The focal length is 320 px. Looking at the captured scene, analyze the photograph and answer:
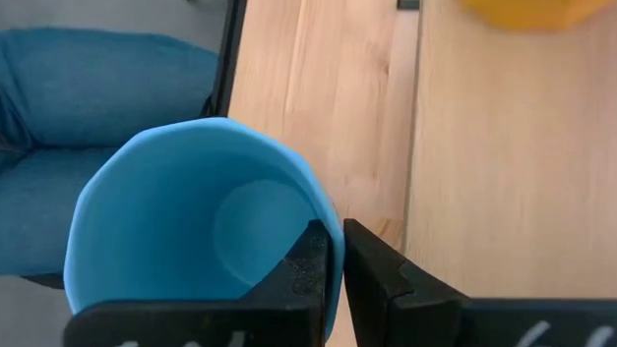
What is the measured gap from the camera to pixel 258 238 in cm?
15.8

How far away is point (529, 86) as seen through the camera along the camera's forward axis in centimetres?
13.0

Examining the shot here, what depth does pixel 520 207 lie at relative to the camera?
12.3 centimetres

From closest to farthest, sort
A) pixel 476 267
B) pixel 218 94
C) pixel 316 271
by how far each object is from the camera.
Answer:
pixel 316 271, pixel 476 267, pixel 218 94

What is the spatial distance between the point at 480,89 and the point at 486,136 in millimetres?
20

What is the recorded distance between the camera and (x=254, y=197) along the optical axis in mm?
159

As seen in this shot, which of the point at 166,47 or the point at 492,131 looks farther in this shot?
the point at 166,47

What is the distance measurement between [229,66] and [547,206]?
0.930ft

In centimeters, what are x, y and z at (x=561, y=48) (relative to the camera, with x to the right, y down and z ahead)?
(10.3, -5.1, 13.0)

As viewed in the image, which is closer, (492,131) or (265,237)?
(492,131)

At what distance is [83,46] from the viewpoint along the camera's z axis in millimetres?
456

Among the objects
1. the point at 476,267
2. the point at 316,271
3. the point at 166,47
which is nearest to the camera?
the point at 316,271

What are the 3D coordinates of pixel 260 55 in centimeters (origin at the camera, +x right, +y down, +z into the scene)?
(-4.7, -11.5, 31.1)

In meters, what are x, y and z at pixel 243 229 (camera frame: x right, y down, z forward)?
(-0.033, 0.028, 0.159)

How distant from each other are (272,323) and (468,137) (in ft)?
0.403

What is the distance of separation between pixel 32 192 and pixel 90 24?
3.941 ft

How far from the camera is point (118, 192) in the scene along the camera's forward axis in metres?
0.109

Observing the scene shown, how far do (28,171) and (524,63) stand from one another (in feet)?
1.884

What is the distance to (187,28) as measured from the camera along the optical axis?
48.57 inches

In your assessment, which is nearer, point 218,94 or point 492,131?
point 492,131

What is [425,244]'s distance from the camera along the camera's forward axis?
0.126 metres

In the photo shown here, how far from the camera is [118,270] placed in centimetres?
11.0

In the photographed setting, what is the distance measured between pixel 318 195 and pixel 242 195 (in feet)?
0.250
